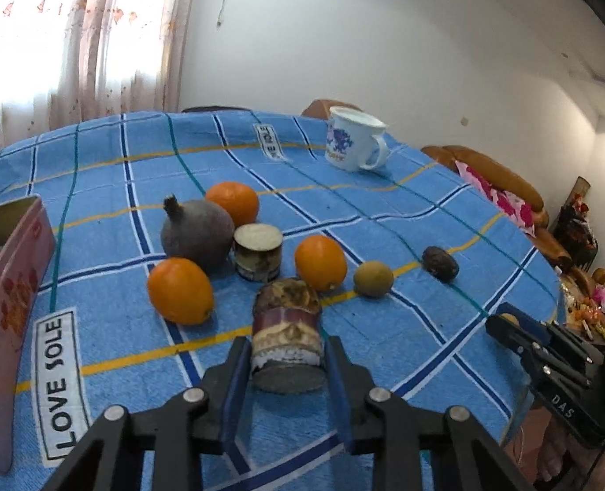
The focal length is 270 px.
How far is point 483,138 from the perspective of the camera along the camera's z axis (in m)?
2.421

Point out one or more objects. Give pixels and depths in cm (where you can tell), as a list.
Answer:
- dark round pomegranate-like fruit [197, 234]: 15.5 cm
- small brownish-green fruit [373, 278]: 18.5 cm
- blue checked tablecloth [118, 186]: 25.3 cm
- white mug [354, 139]: 41.4 cm
- dark wrinkled fruit [440, 263]: 22.5 cm
- open pink tin box [0, 309]

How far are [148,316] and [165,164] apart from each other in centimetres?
26.0

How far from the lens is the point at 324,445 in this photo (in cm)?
9.7

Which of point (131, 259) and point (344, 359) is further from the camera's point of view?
point (131, 259)

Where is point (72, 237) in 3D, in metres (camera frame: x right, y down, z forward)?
(-0.198, -0.014, 0.171)

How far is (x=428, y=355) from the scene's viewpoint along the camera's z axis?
0.154 metres

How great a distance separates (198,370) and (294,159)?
378 millimetres

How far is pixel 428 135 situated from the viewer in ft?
8.038

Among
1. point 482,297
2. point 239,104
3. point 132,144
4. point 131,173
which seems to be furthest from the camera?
point 239,104

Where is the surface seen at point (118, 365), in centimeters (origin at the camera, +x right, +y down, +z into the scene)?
(-9.4, 5.9, 10.3)

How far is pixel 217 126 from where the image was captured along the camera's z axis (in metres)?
0.390

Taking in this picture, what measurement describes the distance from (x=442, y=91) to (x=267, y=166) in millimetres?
2777

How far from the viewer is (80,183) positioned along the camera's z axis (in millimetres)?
250

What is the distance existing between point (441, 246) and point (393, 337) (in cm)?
17.7

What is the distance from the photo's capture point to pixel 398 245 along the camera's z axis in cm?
25.5

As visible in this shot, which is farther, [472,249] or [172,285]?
[472,249]

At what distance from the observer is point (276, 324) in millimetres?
112
